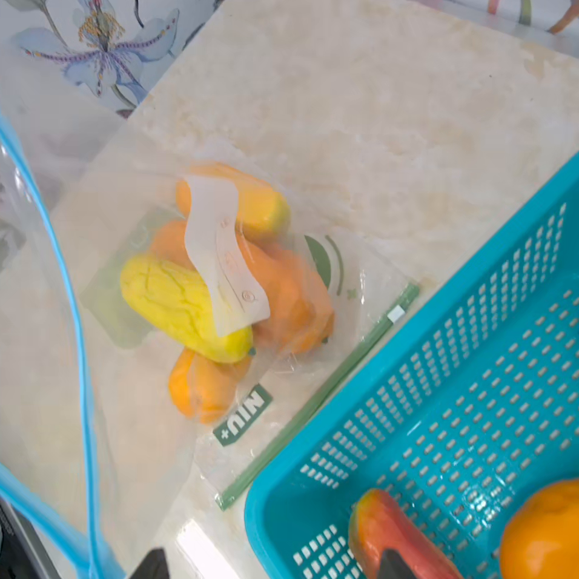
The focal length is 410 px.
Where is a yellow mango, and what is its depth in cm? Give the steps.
Location: (165, 292)
Edges: (168, 335), (204, 283)
Apparent size = √((204 - 168)² + (335 - 283)²) = 63 px
Physical size ≈ 4.1 cm
Distance = focal length · physical size / apparent size = 410 · 4.1 / 63 = 26.7 cm
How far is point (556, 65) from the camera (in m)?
0.391
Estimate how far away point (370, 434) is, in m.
0.315
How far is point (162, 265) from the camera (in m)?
0.273
